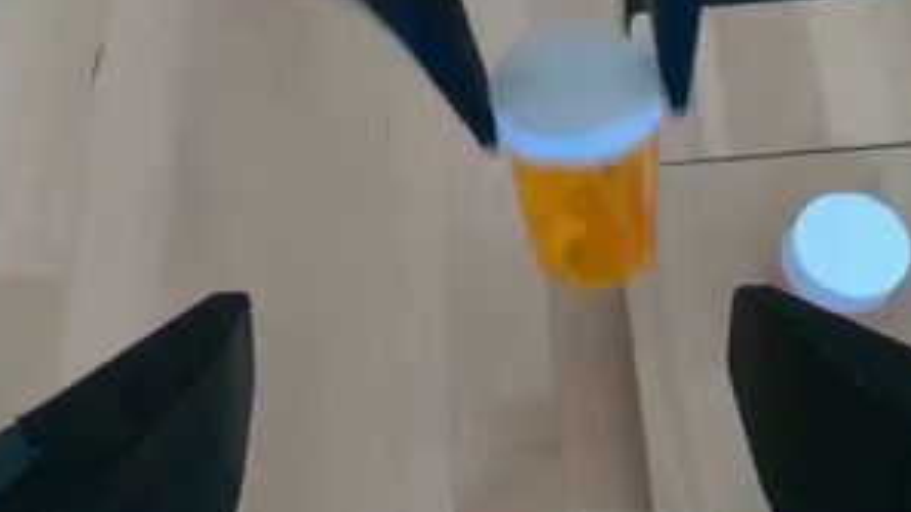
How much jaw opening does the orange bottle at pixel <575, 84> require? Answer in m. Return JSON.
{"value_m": 0.036}
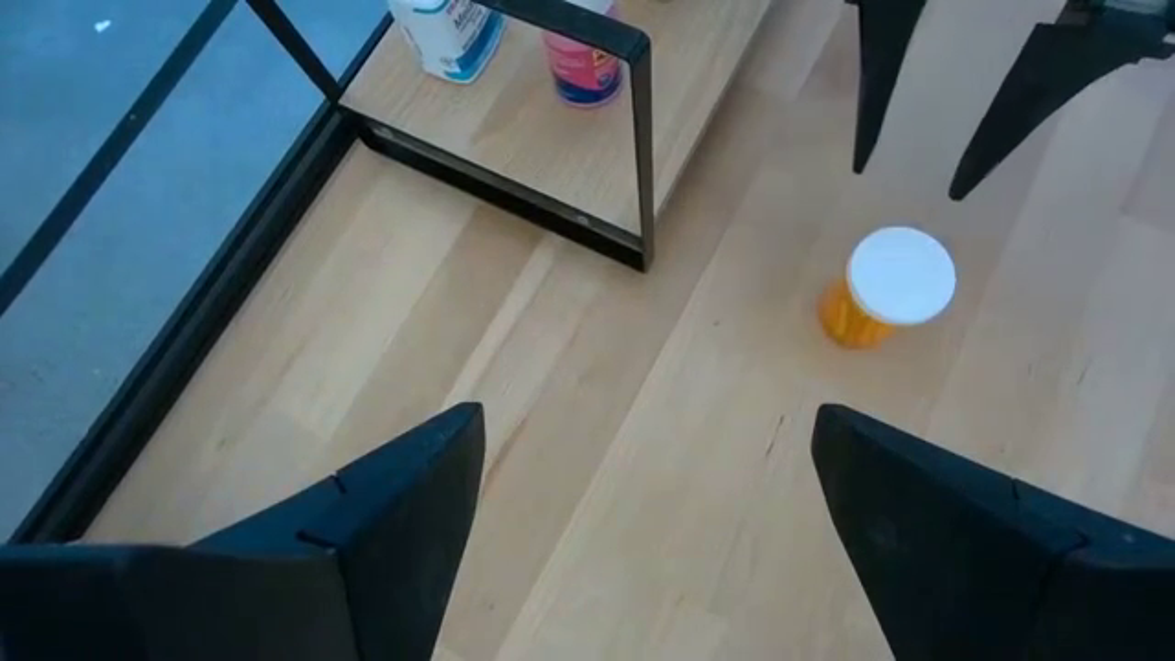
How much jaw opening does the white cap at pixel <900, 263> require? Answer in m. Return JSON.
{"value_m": 0.047}
